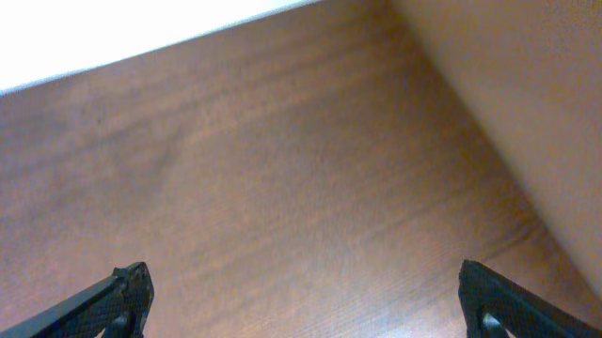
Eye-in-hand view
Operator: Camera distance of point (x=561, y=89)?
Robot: ~29.4 centimeters
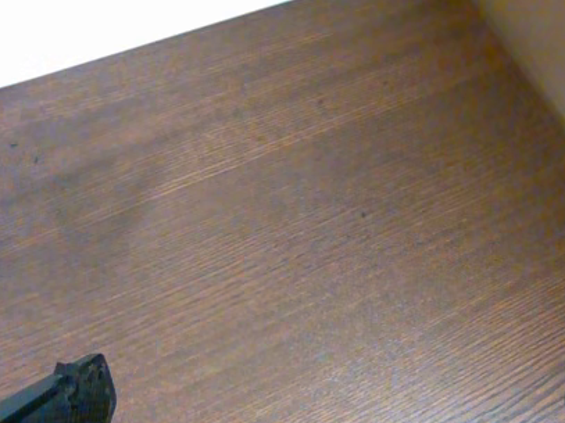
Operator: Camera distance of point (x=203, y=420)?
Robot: ~30.6 centimeters
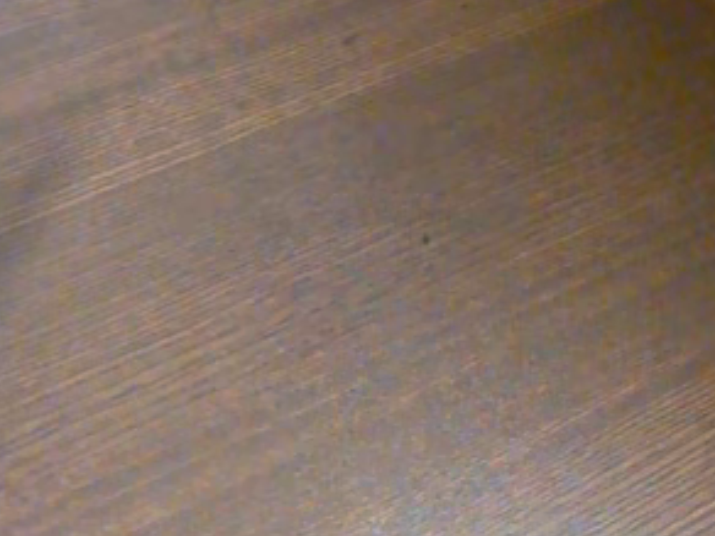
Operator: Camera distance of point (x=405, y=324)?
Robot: ~34.8 centimeters
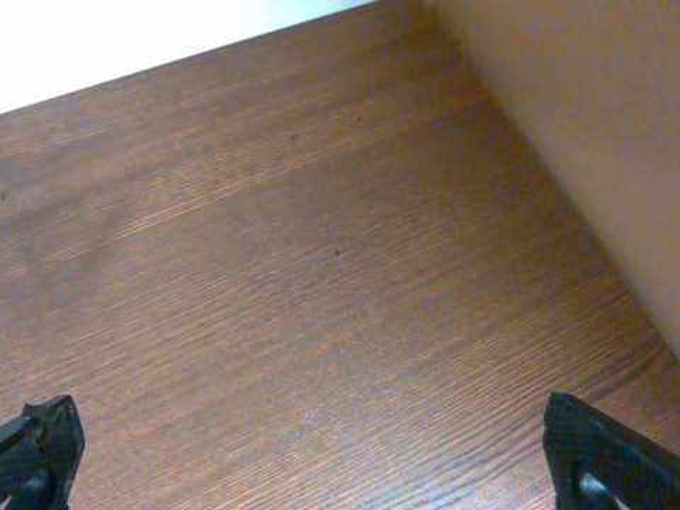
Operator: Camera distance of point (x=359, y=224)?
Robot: ~37.6 centimeters
